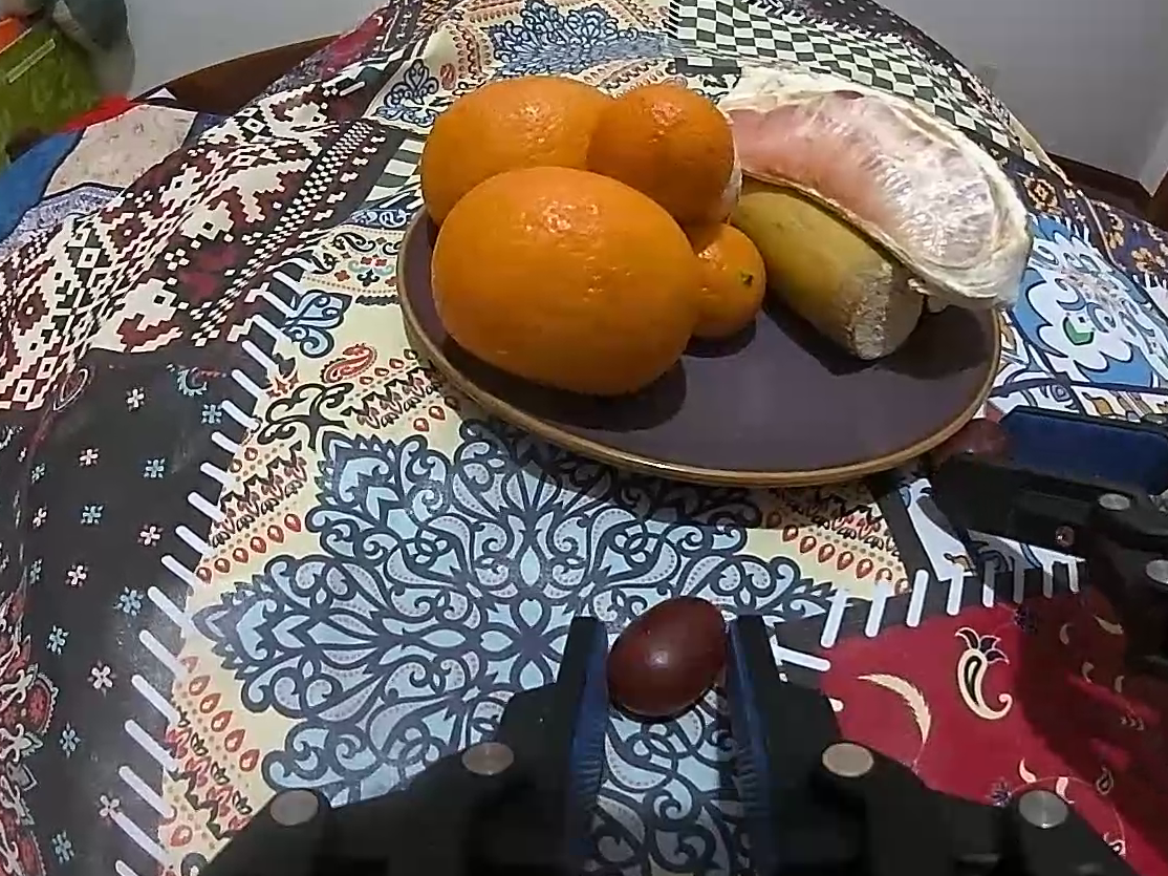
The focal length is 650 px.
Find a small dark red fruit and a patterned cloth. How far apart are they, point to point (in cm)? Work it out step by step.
Small dark red fruit: at (667, 656), depth ≈ 11.6 cm
Patterned cloth: at (418, 573), depth ≈ 13.3 cm
Difference across the image ≈ 5.6 cm
Depth difference = 13.3 − 11.6 = 1.7 cm
Total distance = √(difference across the image² + depth difference²) = √(5.6² + 1.7²) = 5.9 cm
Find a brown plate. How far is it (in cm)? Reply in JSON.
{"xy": [777, 415], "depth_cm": 17.0}
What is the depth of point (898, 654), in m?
0.131
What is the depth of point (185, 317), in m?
0.156
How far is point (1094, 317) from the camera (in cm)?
21.9
